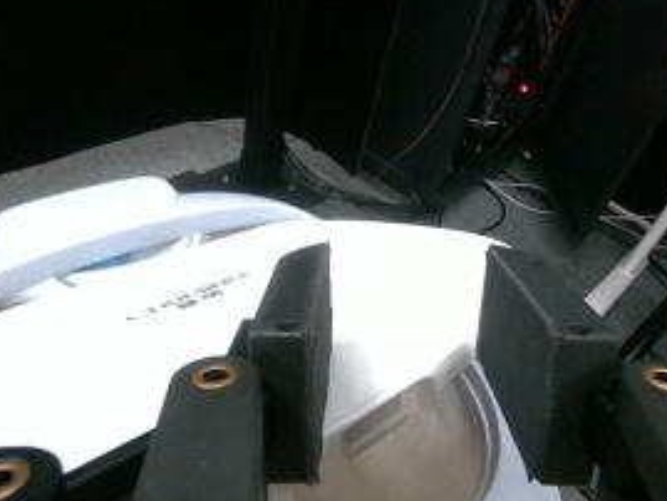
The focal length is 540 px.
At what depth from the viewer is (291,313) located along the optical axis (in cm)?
7.7

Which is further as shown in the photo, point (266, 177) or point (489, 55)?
point (266, 177)

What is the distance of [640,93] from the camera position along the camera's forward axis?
4.370 feet

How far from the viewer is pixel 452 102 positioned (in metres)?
1.343

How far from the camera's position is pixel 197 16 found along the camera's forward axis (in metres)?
1.363

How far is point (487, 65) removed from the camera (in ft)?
4.401

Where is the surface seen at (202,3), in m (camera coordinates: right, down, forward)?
(-0.321, -0.605, 1.350)

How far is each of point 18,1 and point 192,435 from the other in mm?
1300

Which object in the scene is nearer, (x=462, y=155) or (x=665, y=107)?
(x=665, y=107)

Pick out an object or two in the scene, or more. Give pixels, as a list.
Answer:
- lid (75,353)

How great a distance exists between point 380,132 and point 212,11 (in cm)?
52.9

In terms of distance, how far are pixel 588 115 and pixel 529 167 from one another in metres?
0.493

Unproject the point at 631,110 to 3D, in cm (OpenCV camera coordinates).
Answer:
(77.0, -36.2, 137.0)

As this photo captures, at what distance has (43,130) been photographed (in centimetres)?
130.2

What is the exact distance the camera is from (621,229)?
180.4 centimetres

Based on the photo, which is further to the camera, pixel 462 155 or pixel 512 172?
pixel 512 172

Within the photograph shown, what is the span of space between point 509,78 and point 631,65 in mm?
467

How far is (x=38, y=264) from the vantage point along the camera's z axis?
0.173 m
